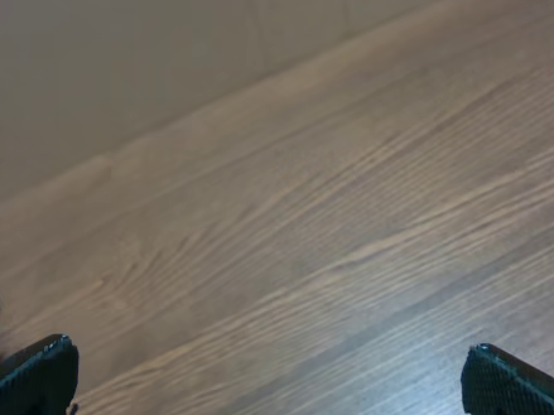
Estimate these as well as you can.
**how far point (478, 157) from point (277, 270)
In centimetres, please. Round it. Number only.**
24

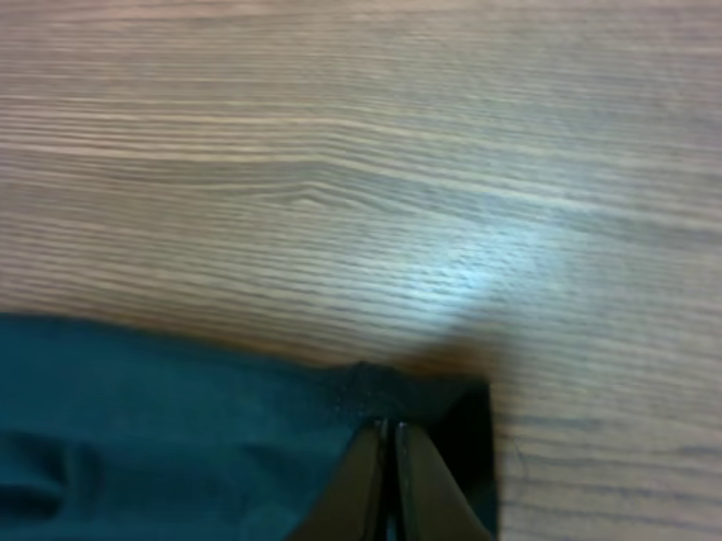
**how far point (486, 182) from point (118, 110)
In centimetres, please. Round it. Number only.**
21

